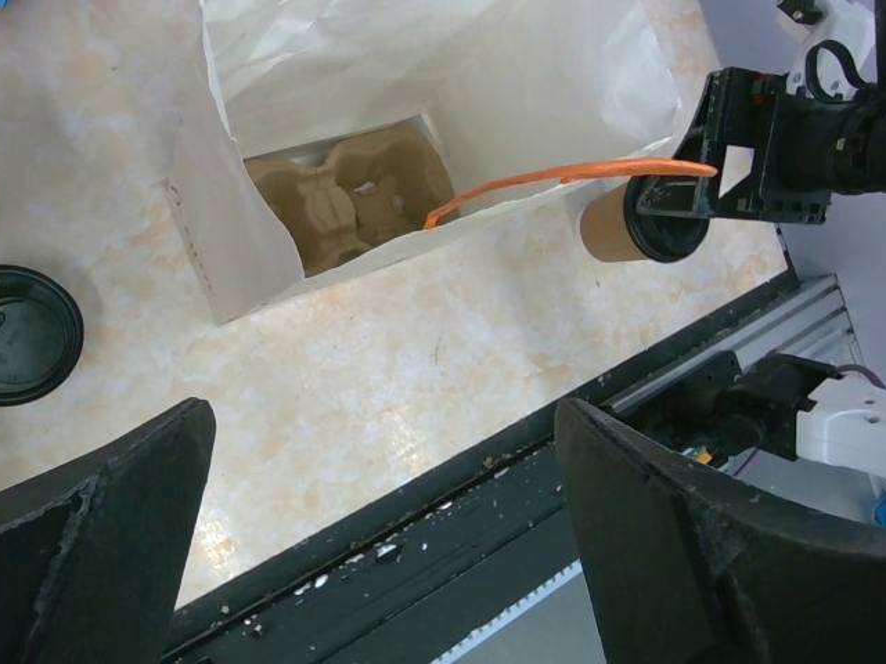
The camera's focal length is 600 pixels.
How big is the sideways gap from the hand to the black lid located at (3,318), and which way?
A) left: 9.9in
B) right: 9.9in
A
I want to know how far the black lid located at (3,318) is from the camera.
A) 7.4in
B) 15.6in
B
